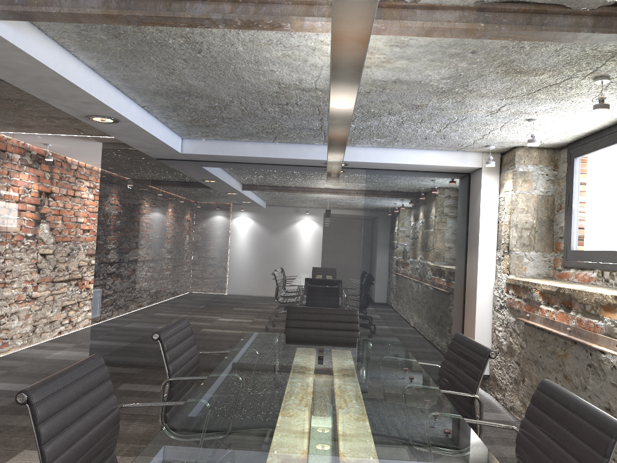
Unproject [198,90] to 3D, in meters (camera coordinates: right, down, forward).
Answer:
(-0.67, -0.86, 3.26)

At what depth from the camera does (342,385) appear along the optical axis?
2.06 m

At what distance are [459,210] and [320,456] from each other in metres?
4.08

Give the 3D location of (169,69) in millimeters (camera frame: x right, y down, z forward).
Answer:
(-753, -873, 2883)

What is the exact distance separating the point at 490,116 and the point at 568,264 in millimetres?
1418

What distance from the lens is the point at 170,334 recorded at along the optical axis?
2.41 metres

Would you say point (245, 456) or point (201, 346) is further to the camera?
point (201, 346)

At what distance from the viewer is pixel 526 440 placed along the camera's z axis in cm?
173

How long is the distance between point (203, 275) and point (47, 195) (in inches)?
62.0

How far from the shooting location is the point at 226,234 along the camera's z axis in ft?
17.0

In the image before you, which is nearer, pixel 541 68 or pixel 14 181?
pixel 541 68

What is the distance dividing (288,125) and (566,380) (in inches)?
101

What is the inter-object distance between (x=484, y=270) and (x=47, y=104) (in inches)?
147

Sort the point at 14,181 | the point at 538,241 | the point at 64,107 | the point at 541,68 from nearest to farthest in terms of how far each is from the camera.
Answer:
the point at 541,68 < the point at 64,107 < the point at 14,181 < the point at 538,241

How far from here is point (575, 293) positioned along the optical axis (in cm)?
316

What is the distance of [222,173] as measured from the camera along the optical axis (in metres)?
5.21

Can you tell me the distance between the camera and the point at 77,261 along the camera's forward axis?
4.85 metres

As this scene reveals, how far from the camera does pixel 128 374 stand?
4803 millimetres

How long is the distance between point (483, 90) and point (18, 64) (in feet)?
7.77

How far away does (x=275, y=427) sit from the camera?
155 centimetres

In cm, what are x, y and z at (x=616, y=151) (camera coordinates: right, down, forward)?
(205, -54, 356)

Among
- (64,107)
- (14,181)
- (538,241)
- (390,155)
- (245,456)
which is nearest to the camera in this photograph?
(245,456)

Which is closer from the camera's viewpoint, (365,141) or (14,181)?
(14,181)
